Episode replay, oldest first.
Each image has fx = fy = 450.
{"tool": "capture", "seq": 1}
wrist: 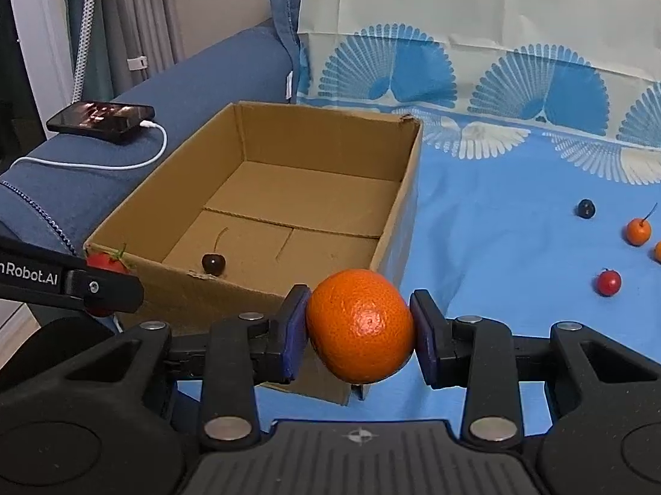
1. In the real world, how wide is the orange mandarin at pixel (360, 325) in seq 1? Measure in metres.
I'd say 0.028 meters.
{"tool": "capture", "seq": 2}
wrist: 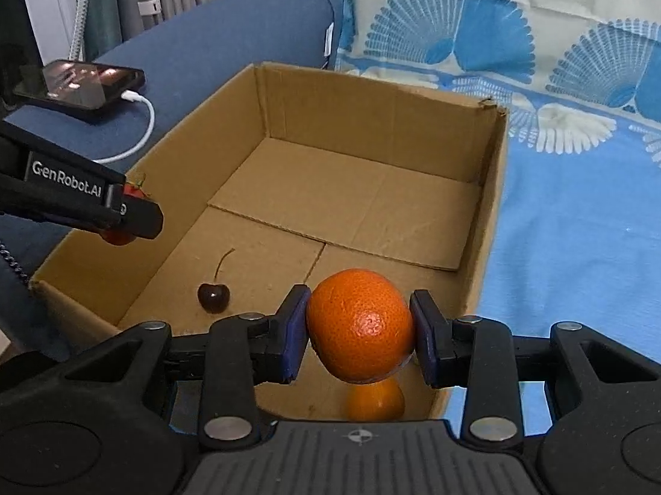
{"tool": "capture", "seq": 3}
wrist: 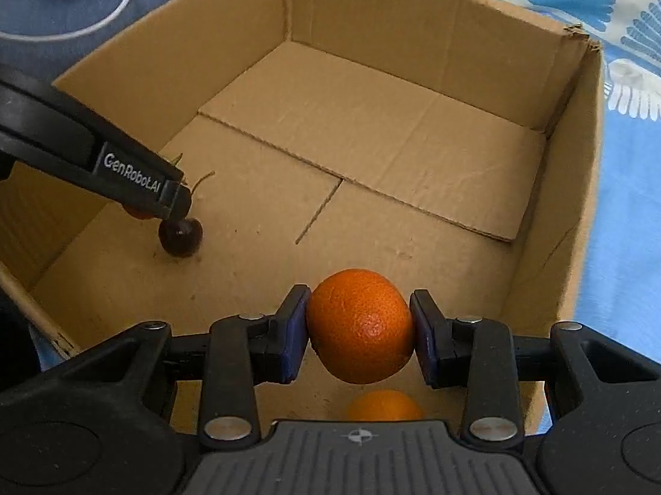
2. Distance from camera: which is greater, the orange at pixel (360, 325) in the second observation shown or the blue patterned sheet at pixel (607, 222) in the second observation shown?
My answer is the blue patterned sheet.
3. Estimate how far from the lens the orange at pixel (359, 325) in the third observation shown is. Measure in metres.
It's about 0.115 meters away.
